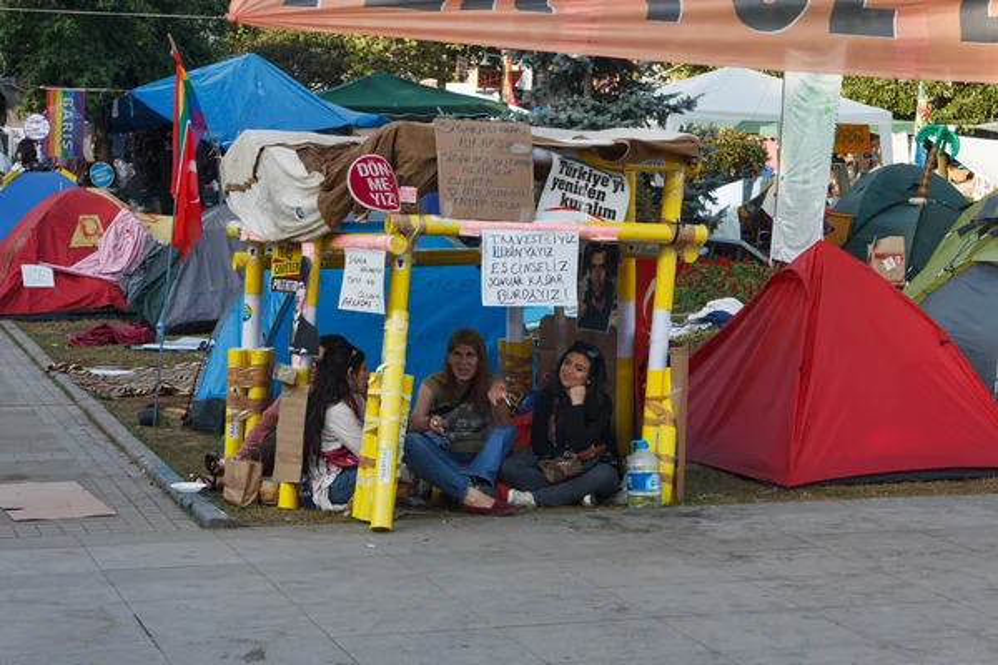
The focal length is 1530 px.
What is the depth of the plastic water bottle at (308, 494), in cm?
905.5
